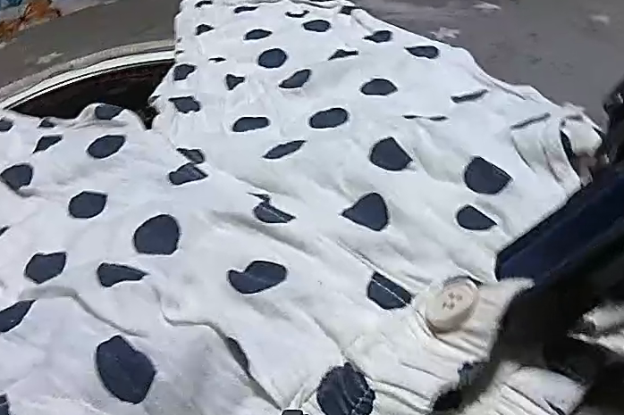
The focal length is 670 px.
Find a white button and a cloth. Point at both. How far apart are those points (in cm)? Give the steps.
White button: pixel (450, 306), depth ≈ 18.7 cm
Cloth: pixel (92, 286), depth ≈ 19.6 cm
Difference in the image plane ≈ 10.8 cm
Depth difference = 19.6 - 18.7 = 0.9 cm
Total distance = √(difference in the image plane² + depth difference²) = √(10.8² + 0.9²) = 10.8 cm
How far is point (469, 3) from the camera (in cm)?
53.0
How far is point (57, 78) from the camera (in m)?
0.452
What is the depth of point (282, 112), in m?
0.334
